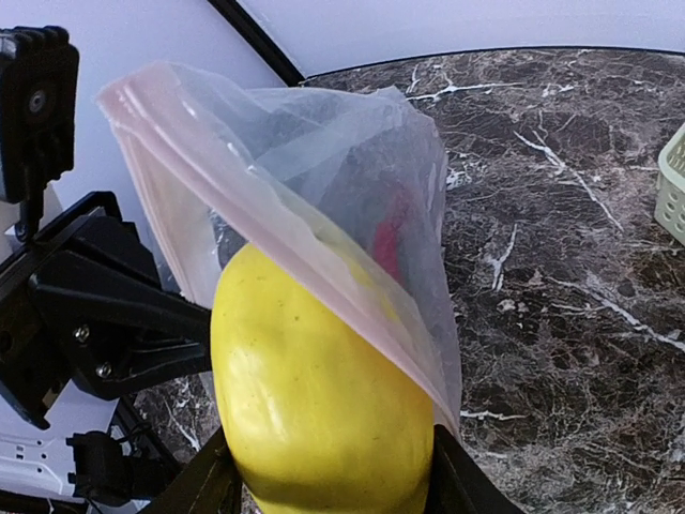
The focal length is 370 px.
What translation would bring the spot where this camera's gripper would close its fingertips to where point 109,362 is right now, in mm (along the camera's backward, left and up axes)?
(-30, 89, 10)

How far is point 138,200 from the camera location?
547 mm

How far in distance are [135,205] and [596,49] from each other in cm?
73.1

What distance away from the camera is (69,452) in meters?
0.306

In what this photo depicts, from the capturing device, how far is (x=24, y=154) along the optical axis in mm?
82

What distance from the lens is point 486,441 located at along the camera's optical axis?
255mm

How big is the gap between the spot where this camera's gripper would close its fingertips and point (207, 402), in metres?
0.410

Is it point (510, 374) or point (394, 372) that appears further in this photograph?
point (510, 374)

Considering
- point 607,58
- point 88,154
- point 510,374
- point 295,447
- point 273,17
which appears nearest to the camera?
point 295,447

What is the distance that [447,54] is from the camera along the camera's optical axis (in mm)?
506

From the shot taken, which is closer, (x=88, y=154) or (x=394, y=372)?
(x=394, y=372)

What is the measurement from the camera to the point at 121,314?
107mm

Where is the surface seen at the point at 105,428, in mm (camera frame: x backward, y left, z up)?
(-548, 428, -322)

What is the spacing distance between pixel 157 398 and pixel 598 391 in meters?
0.571

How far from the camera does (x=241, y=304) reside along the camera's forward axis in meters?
0.073

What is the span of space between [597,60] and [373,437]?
0.517m

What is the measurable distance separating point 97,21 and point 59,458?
629 millimetres

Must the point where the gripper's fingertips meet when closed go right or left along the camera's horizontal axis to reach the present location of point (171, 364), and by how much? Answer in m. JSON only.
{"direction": "left", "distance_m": 0.060}

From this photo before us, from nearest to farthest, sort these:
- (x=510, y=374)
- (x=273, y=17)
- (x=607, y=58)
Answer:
(x=510, y=374) → (x=607, y=58) → (x=273, y=17)

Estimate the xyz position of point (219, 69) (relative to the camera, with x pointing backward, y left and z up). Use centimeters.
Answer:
(-62.0, 21.6, 36.2)

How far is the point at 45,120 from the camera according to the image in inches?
3.42

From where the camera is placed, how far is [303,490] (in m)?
0.064

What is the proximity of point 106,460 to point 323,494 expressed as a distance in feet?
1.387

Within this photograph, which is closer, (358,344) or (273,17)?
(358,344)

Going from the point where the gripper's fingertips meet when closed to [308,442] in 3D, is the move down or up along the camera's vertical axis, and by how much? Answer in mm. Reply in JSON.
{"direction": "up", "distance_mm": 17}

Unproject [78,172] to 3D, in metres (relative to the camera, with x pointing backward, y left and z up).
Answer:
(-0.465, 0.393, 0.131)

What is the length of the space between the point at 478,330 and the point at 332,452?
274 millimetres
